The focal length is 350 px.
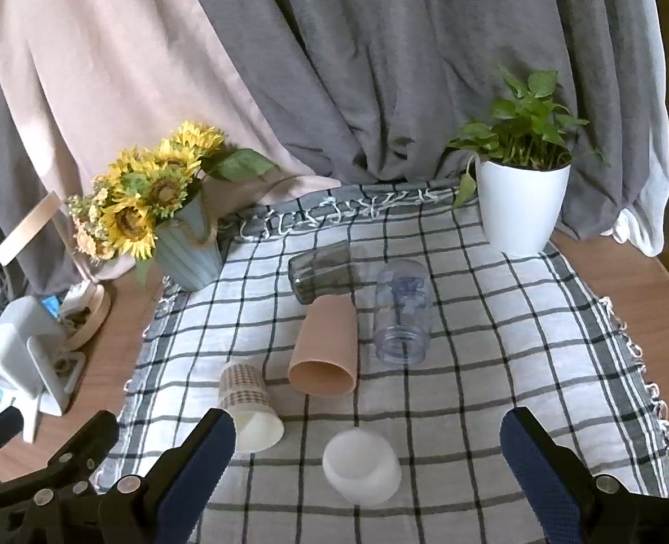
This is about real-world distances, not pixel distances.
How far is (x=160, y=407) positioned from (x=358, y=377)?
28.8 cm

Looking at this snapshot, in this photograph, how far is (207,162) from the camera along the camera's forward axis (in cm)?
54.8

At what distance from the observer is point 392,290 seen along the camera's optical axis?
15.55 inches

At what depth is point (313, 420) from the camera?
1.199 ft

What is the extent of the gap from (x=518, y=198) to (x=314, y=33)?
385mm

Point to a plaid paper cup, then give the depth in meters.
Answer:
[249, 406], 0.325 meters

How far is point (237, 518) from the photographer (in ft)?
0.953

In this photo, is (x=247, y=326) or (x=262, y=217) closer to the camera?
(x=247, y=326)

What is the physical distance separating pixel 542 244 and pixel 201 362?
0.543 metres

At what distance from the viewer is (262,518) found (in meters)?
0.287

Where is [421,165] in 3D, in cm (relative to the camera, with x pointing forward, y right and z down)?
(58.0, 14.8, -19.1)

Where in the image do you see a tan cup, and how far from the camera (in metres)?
[325,350], 0.353 metres

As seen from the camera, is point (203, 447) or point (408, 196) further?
point (408, 196)

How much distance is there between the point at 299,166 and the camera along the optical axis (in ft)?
2.268

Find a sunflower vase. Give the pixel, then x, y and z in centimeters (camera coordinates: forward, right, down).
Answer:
(164, 207), at (43.0, -23.1, -9.2)

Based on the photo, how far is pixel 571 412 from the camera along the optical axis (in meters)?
0.286

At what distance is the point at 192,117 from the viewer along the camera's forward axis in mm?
538

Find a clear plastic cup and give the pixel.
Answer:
[403,310]

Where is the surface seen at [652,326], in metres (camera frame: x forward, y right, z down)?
(0.326, 0.436, 0.060)

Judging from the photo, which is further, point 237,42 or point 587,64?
point 237,42

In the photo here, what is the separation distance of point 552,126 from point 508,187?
105 millimetres

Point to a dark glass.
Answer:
(322, 270)

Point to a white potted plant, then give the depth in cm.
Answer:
(522,191), 39.9 cm
